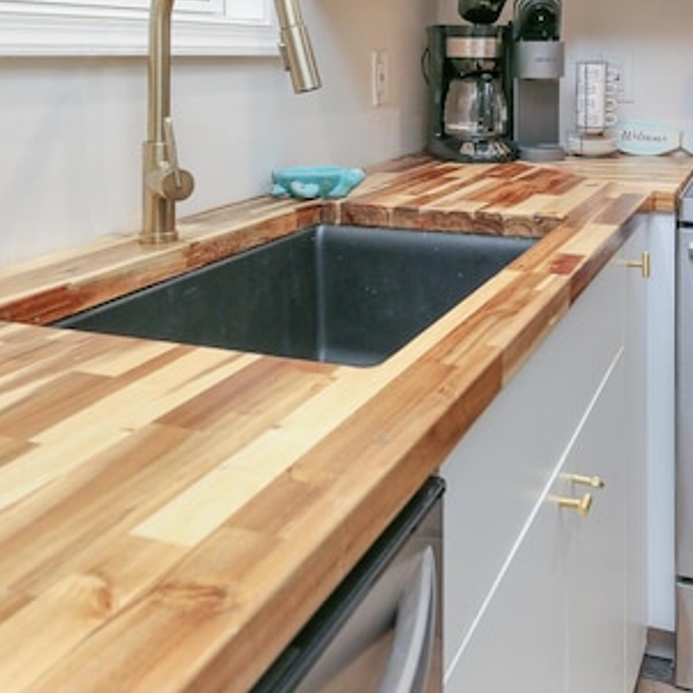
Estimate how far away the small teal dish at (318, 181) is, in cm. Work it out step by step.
Edge pixels: (271, 181), (363, 181)
Physical span ≈ 14.9 cm
Span in pixels = 363 - 271 = 92 px
Focal length ≈ 1120 px
Depth = focal length · physical span / span in pixels = 1120 · 14.9 / 92 = 181.4 cm
